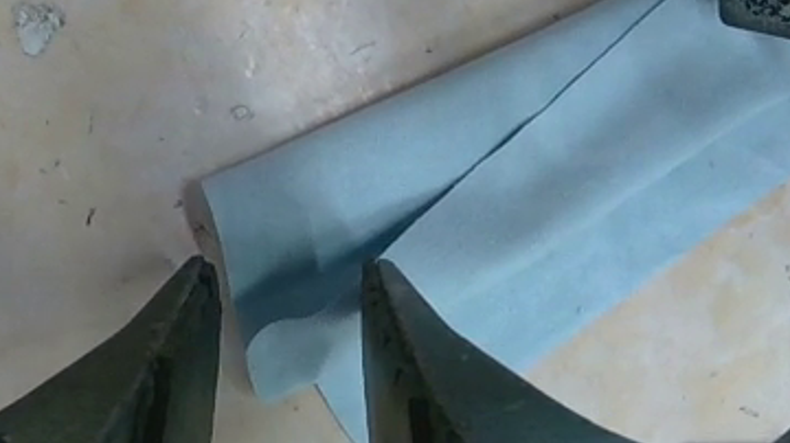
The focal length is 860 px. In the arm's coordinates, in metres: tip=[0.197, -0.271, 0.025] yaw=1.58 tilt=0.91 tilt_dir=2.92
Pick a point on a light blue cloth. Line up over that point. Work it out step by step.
Light blue cloth: pixel (529, 183)
Going straight down, the gripper lands at: (276, 276)
Offset right in the image ≈ 0.052 m
Offset up in the image ≈ 0.017 m
Image right, in the arm's axes = (cos(yaw), sin(yaw)) = (cos(1.58), sin(1.58)) = (-0.009, 1.000)
Image up, in the arm's axes = (-sin(yaw), cos(yaw)) = (-1.000, -0.009)
Move = offset right × image right + offset up × image up = 0.052 × (-0.009, 1.000) + 0.017 × (-1.000, -0.009) = (-0.017, 0.052) m
Goal = tip + move = (0.197, -0.271) + (-0.017, 0.052) = (0.180, -0.219) m
Distance to move = √((-0.017)² + 0.052²) = 0.055 m
Lined up before the move (within 0.02 m)? 0.055 ≥ 0.02, so no
